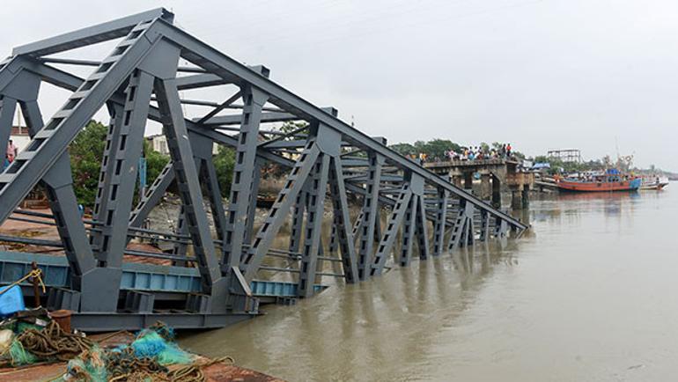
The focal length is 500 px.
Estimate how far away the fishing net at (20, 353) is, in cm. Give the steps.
Opposite edges: (12, 341), (35, 362)
True size: about 30.1 cm
Apparent size = sqrt((35 - 12)^2 + (362 - 341)^2) = 31 px
Depth = focal length * true size / apparent size = 500 * 30.1 / 31 = 485.5 cm
